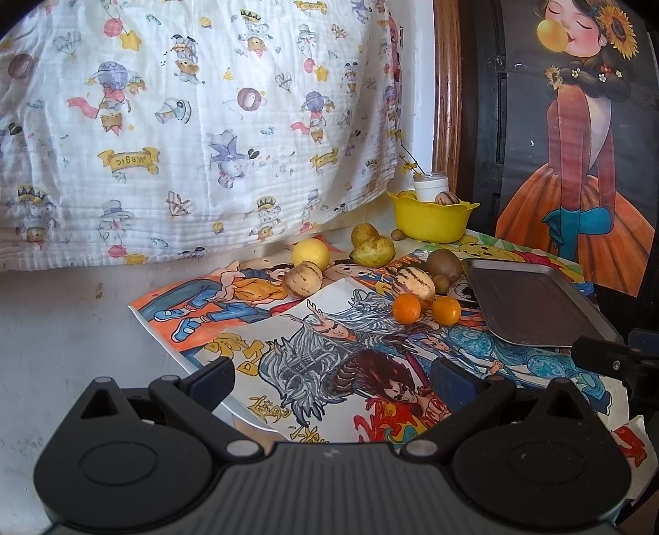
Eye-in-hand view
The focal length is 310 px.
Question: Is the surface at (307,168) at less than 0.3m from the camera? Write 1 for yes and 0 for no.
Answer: 0

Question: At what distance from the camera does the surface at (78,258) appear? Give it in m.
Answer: 0.246m

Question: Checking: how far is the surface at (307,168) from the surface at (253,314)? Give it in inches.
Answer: 9.9in

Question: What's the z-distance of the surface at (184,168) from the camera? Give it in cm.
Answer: 30.8cm

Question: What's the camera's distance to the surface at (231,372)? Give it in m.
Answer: 0.125m

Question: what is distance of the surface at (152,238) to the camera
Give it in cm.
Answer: 30.9cm

